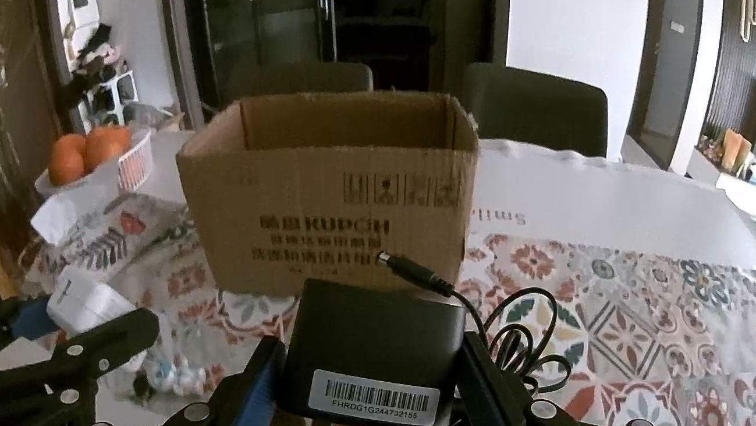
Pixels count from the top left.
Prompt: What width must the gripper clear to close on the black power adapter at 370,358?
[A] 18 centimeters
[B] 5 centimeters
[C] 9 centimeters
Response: B

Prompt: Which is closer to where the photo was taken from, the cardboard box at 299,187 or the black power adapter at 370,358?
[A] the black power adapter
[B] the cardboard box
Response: A

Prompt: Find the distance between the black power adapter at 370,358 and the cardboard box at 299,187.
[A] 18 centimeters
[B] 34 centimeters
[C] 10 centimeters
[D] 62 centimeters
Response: A

